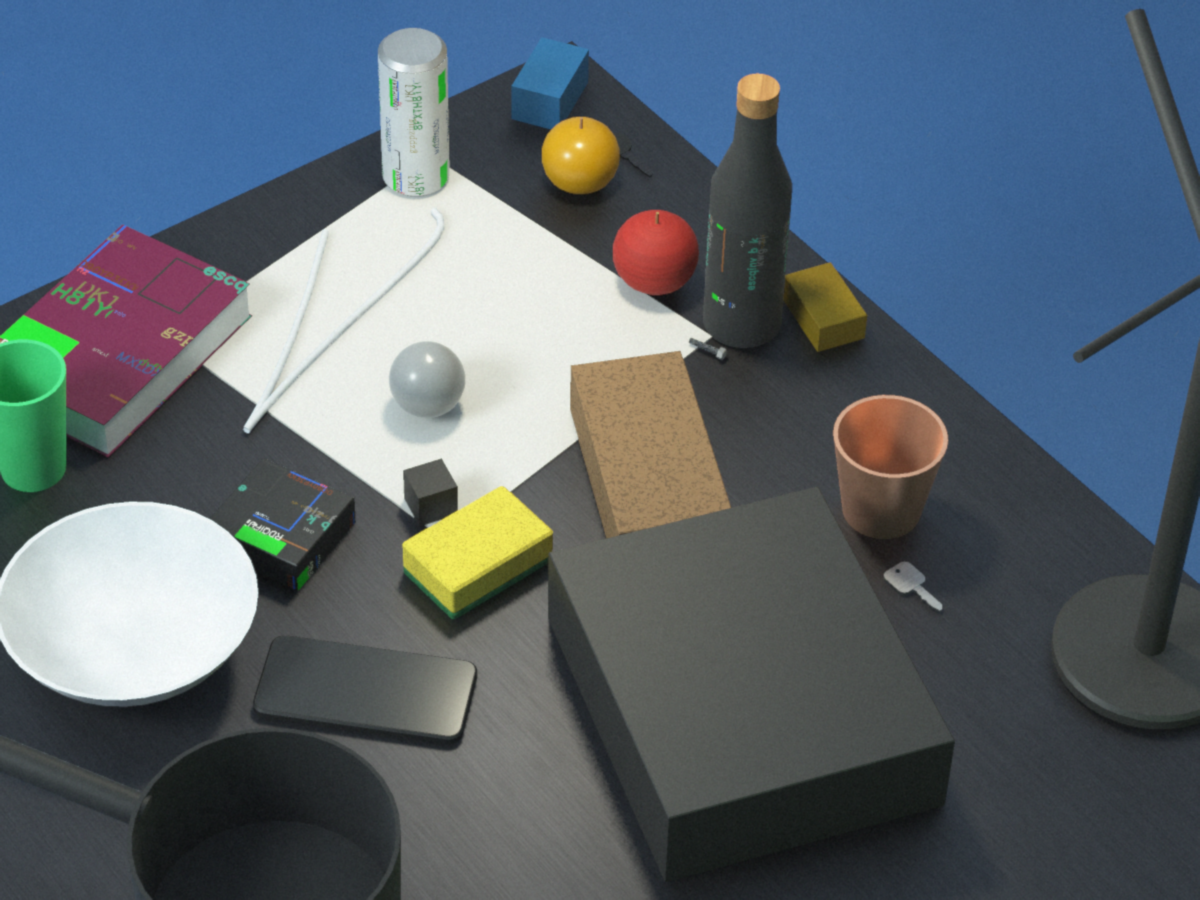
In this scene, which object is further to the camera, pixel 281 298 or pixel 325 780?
pixel 281 298

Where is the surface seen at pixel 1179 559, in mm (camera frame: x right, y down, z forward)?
(387, 73, 2147)

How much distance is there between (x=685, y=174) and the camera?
8.445ft

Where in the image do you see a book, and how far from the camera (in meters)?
[131,331], 2.386 meters

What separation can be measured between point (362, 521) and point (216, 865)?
318 millimetres

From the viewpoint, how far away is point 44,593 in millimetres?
2226

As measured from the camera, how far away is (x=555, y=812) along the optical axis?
2132 mm

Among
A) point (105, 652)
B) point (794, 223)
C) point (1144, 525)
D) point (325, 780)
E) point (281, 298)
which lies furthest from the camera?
point (794, 223)

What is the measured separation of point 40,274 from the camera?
3414 mm

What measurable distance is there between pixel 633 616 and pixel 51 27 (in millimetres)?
1776

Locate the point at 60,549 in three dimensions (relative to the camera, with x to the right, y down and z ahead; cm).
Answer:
(-37.5, 6.9, 223.7)

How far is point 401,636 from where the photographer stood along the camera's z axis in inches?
87.99

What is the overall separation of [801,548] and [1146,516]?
1.079 metres

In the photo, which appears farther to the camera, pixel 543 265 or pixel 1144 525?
pixel 1144 525

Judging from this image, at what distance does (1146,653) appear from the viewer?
2.217 metres

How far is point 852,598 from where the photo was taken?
85.60 inches

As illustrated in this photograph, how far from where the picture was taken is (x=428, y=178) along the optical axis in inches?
99.62

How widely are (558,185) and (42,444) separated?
1.599ft
